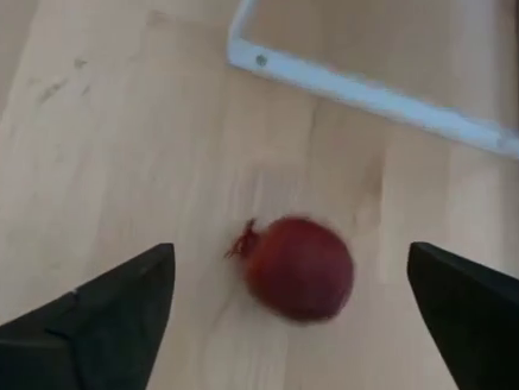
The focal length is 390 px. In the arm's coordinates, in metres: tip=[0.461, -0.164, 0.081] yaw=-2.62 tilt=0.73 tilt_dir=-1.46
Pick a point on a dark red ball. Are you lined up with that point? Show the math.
Dark red ball: pixel (301, 268)
Going straight down, the gripper lands at: (223, 276)
Offset right in the picture: about 0.019 m
Offset up in the picture: about 0.002 m
Picture right, in the arm's axes = (cos(yaw), sin(yaw)) = (cos(-2.62), sin(-2.62)) = (-0.867, -0.498)
Picture up, in the arm's axes = (-sin(yaw), cos(yaw)) = (0.498, -0.867)
Move = offset right * picture right + offset up * picture up = 0.019 * (-0.867, -0.498) + 0.002 * (0.498, -0.867) = (-0.015, -0.011) m
Target = tip + move = (0.461, -0.164) + (-0.015, -0.011) = (0.446, -0.175) m
Distance to move = sqrt((-0.015)^2 + (-0.011)^2) = 0.019 m
Lined up (within 0.02 m)? 0.019 < 0.02, so yes
